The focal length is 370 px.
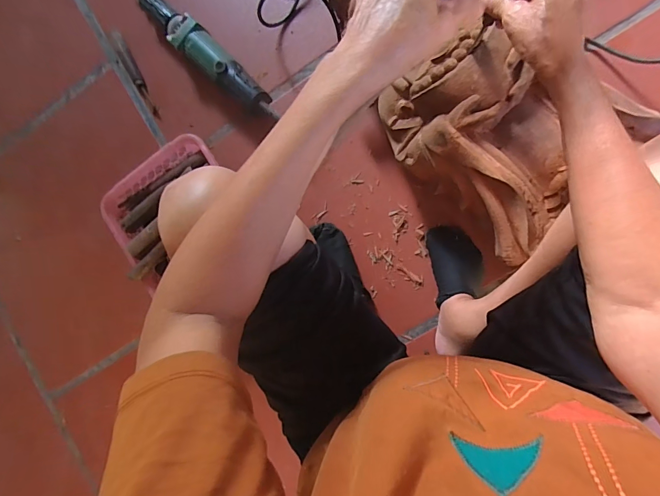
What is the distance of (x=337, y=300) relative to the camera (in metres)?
0.376

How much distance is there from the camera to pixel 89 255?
0.858m

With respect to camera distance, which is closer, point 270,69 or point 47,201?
point 270,69

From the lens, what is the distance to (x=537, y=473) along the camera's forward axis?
247mm

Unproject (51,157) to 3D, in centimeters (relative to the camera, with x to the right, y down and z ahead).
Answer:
(-59.9, -19.5, 81.4)

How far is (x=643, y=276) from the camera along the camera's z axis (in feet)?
0.873

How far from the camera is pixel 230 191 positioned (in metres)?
0.264

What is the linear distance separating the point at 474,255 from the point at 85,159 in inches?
33.37

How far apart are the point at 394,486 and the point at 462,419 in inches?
4.45

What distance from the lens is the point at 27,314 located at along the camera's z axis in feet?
2.640

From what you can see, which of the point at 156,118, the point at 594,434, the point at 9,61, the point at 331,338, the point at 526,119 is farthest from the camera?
the point at 9,61

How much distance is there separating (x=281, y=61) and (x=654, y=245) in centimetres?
66.9

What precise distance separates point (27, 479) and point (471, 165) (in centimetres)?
127.6

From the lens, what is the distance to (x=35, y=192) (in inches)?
32.10

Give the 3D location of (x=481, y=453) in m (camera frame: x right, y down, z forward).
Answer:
(0.113, 0.154, 0.273)

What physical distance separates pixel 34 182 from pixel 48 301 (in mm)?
259

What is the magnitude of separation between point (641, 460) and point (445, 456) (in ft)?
0.384

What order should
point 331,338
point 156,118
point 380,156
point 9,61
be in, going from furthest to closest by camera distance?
point 9,61, point 156,118, point 380,156, point 331,338

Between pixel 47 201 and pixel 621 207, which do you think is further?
pixel 47 201

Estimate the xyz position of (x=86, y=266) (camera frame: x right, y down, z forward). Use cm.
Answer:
(-55.6, 4.3, 85.6)

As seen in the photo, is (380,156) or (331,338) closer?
(331,338)

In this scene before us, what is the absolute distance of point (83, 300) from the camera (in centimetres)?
85.5

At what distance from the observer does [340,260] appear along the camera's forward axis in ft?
2.150
